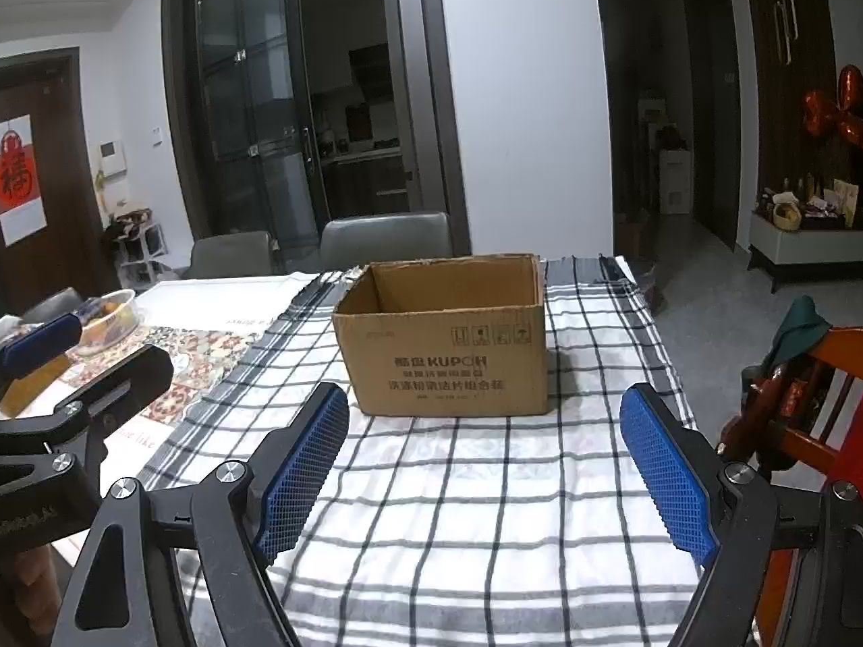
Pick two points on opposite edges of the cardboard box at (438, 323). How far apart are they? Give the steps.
Real size ~ 20.4 cm
Edges: (436, 260), (442, 416)
Apparent size = sqrt((442 - 436)**2 + (416 - 260)**2) = 156 px
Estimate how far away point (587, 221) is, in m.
1.65
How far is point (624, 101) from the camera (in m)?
3.59
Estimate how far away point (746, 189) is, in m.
2.34
